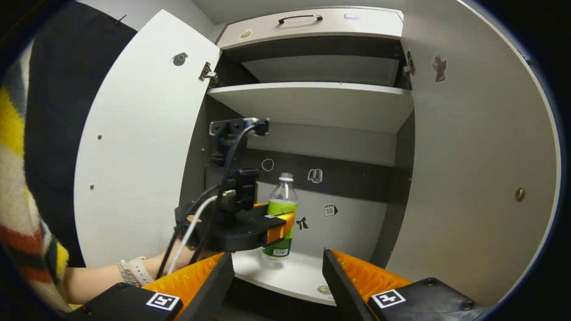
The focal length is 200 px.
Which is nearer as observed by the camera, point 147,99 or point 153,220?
point 147,99

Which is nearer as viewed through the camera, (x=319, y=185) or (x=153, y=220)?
(x=153, y=220)

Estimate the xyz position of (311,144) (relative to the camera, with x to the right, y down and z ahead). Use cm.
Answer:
(8.1, -5.7, 60.4)

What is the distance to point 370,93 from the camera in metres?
0.33

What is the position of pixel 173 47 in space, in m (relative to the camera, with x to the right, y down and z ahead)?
(-0.243, -0.290, 0.311)

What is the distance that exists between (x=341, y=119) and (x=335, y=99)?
0.417ft

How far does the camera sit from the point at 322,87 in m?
0.35

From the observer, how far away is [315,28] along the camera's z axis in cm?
35.5

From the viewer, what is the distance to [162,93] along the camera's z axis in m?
0.32

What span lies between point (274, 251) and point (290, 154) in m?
0.37

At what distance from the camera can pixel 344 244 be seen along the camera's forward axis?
514 mm

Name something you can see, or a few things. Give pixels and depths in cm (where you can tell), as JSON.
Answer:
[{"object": "small round disc", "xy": [325, 290]}, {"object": "small knob", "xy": [519, 193]}, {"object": "bottle", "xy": [281, 211], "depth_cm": 31.6}, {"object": "striped sleeve", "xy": [17, 186]}]

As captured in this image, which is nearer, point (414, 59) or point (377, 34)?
point (414, 59)

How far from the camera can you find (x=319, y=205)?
0.56 metres

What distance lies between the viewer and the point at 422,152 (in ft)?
0.72

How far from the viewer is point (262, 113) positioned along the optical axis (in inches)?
22.96

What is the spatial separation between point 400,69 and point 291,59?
0.31 m

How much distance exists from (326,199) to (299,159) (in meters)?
0.16
